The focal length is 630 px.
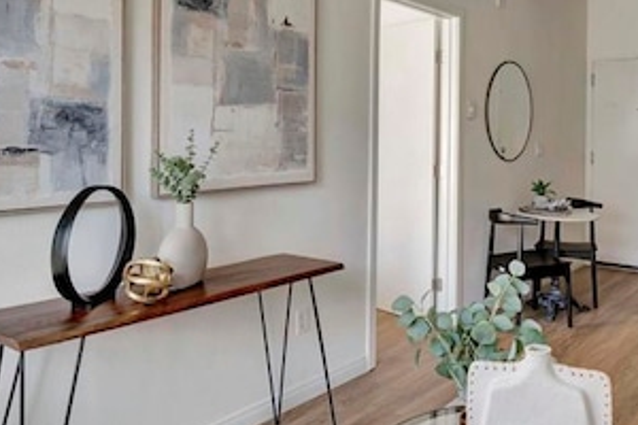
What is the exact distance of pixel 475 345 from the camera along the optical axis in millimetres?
1498

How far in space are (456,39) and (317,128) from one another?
4.28 ft

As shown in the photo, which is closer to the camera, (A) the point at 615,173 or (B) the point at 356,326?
(B) the point at 356,326

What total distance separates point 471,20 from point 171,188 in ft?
7.76

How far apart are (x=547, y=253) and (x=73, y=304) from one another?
300 centimetres

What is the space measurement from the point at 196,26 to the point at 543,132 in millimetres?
3115

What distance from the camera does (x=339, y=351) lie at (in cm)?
313

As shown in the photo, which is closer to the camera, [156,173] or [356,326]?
[156,173]

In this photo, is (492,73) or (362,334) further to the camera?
(492,73)

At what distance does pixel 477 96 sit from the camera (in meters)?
3.86

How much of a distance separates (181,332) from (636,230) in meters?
4.08

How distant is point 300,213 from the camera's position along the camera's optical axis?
2.85 m

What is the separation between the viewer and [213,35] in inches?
95.6

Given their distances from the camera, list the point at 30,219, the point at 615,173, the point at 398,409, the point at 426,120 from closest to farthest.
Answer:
the point at 30,219, the point at 398,409, the point at 426,120, the point at 615,173

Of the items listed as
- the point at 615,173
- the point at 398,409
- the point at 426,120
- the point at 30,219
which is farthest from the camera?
the point at 615,173

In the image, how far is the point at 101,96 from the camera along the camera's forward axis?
2153 mm

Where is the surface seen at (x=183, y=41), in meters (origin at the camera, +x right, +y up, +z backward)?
(-0.46, 0.62, -2.34)

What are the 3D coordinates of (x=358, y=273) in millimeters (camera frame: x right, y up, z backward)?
(213, -291, -3186)

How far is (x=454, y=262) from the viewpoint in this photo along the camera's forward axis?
3.82 metres

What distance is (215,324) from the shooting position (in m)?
2.61

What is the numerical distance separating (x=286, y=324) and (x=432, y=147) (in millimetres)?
1546

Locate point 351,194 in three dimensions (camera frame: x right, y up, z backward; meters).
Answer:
(0.17, 0.09, -3.08)

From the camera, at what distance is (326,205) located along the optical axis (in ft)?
9.73
